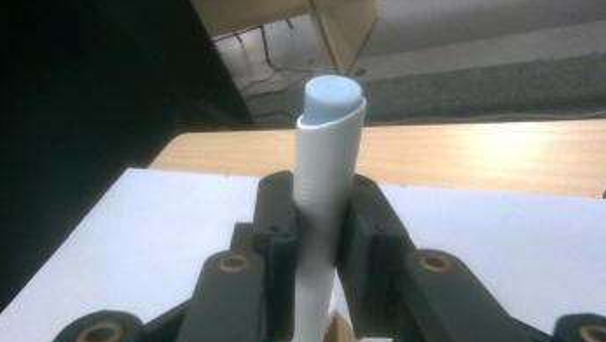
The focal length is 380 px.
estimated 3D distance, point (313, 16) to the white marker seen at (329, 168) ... 168.2 cm
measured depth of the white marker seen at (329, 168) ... 8.1 cm
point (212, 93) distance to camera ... 136.8 cm
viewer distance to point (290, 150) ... 44.7 cm
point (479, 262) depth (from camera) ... 24.9 cm
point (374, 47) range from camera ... 194.2 cm
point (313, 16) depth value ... 162.8 cm
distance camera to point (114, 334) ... 5.5 cm
